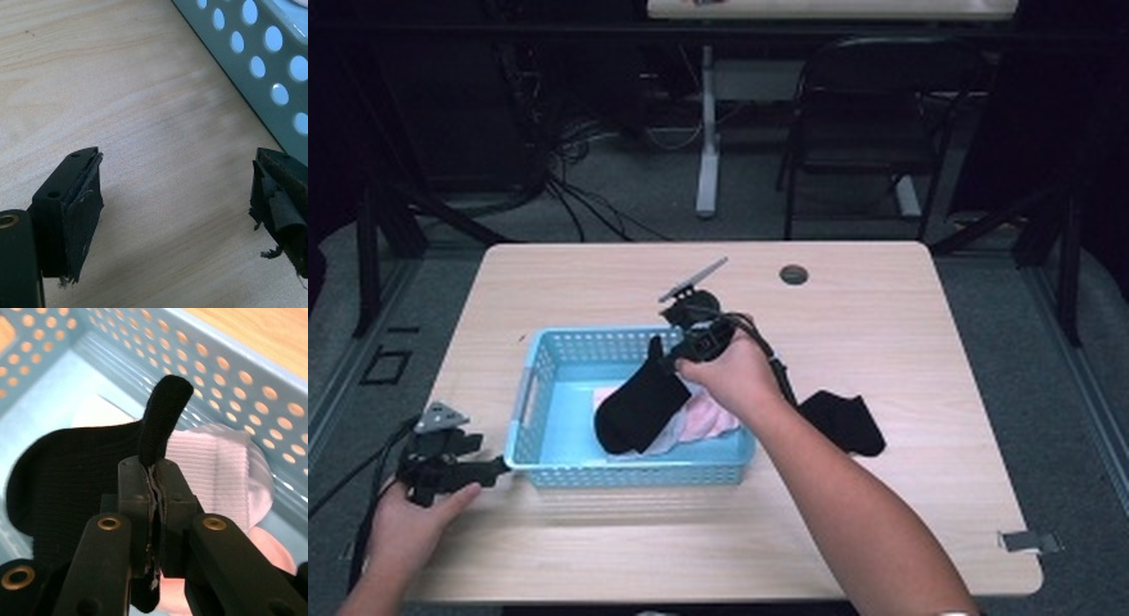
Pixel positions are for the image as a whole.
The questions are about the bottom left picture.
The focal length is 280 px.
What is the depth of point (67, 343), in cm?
25.8
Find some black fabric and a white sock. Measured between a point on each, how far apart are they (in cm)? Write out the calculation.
Black fabric: pixel (68, 475), depth ≈ 18.8 cm
White sock: pixel (216, 467), depth ≈ 17.6 cm
Offset in the image plane ≈ 9.5 cm
Depth offset = 18.8 - 17.6 = 1.2 cm
Straight-line distance = √(offset in the image plane² + depth offset²) = √(9.5² + 1.2²) = 9.6 cm
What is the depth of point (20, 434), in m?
0.25
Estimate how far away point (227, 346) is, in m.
0.14
